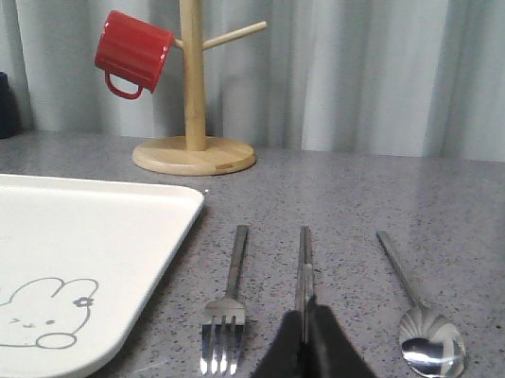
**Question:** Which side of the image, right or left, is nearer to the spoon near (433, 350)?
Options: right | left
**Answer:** right

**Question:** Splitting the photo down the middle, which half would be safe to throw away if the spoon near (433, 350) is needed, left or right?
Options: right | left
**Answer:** left

